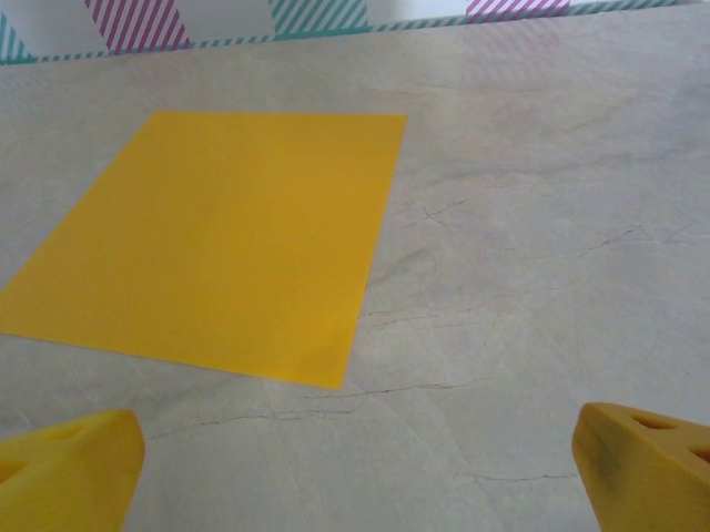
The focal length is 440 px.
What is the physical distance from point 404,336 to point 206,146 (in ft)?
0.622

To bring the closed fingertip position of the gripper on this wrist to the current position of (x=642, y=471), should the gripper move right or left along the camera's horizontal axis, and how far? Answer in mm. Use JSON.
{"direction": "right", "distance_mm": 48}

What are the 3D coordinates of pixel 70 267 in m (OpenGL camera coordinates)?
(-0.149, 0.000, -0.230)

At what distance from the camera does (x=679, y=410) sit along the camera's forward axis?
0.154 metres

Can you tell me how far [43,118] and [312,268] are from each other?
0.278 meters

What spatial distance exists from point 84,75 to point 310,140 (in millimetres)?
242

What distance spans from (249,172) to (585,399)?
8.28 inches

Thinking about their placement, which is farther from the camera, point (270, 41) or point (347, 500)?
point (270, 41)

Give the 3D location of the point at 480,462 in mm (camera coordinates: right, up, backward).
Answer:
(45, -68, -150)

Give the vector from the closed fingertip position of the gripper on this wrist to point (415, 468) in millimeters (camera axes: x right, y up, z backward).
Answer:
(21, -35, -59)

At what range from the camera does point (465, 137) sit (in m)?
0.263

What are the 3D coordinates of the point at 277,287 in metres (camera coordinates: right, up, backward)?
(-0.034, -0.009, -0.207)

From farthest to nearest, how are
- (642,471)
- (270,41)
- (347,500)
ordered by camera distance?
1. (270,41)
2. (347,500)
3. (642,471)

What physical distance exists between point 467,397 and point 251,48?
34.0cm

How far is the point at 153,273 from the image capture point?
22.1cm

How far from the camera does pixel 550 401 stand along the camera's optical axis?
16.0 centimetres

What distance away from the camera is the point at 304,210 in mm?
239

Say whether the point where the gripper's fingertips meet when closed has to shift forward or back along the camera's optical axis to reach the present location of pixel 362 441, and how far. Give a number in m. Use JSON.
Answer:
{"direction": "forward", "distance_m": 0.066}

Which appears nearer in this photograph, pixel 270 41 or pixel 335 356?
pixel 335 356

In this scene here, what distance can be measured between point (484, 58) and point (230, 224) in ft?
0.739

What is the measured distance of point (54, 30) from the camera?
1.383ft

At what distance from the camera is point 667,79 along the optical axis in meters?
0.278

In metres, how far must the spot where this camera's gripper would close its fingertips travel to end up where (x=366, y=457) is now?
0.071

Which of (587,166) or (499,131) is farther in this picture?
(499,131)

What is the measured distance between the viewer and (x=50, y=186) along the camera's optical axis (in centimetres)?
27.8

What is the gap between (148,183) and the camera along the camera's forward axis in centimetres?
26.9

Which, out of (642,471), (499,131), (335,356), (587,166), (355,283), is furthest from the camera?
(499,131)
